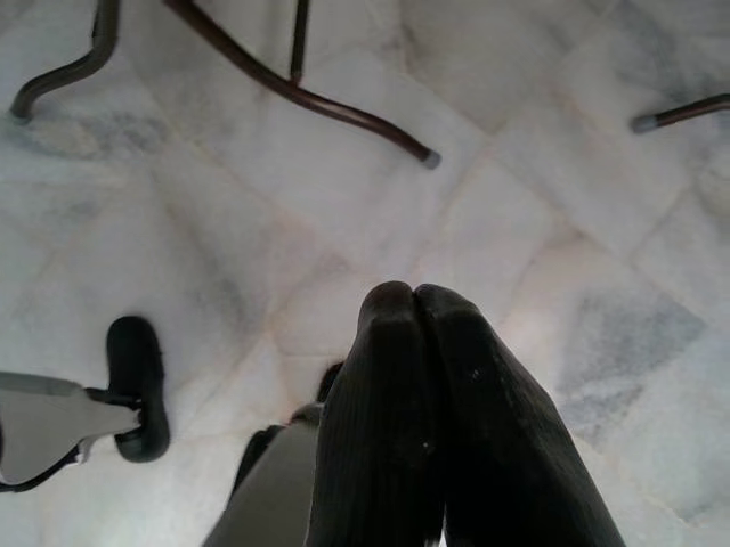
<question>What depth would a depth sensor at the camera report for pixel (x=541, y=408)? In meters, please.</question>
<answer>0.063 meters</answer>
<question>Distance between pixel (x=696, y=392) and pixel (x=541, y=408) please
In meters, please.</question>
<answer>0.754 meters</answer>
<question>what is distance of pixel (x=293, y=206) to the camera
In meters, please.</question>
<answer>0.673 meters</answer>
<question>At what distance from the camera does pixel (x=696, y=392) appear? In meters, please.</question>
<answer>0.651 meters</answer>
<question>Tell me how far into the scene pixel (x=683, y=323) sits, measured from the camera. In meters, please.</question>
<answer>0.663 meters</answer>
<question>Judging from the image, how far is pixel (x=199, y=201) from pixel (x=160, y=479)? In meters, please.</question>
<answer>0.391 meters</answer>
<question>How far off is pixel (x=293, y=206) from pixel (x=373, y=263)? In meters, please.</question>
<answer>0.144 meters</answer>
